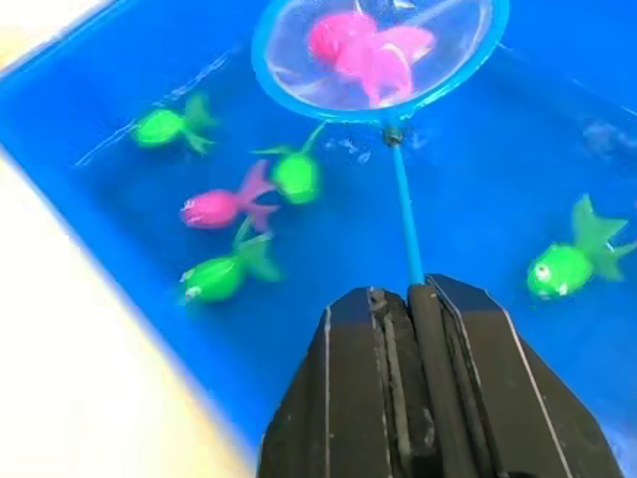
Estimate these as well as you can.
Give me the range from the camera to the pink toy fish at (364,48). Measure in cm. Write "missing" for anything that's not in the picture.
About 17.2 cm

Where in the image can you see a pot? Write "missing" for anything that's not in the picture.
missing

